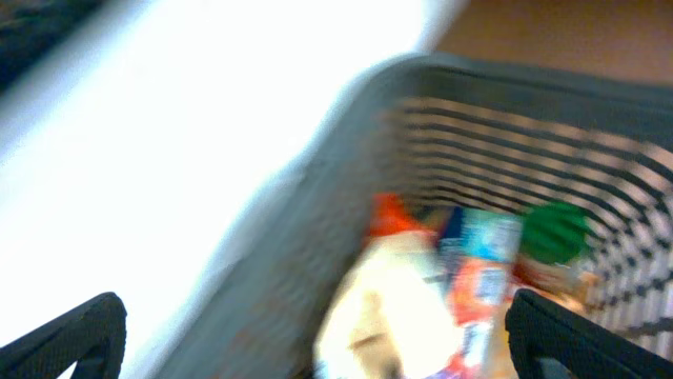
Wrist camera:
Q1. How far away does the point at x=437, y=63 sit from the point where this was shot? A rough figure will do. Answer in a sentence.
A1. From the lens, the point at x=437, y=63 is about 31 cm away.

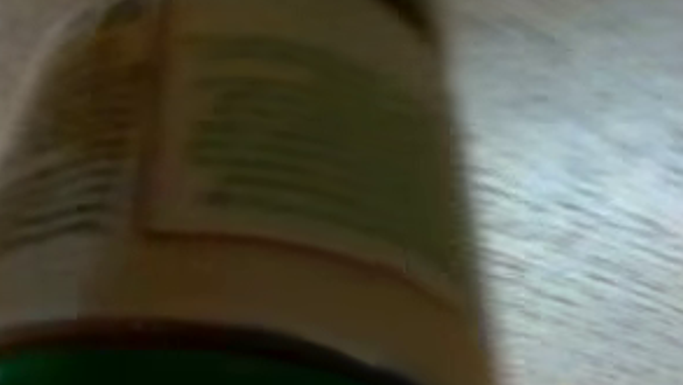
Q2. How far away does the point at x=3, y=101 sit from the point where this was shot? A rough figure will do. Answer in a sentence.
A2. From the lens, the point at x=3, y=101 is about 11 cm away.

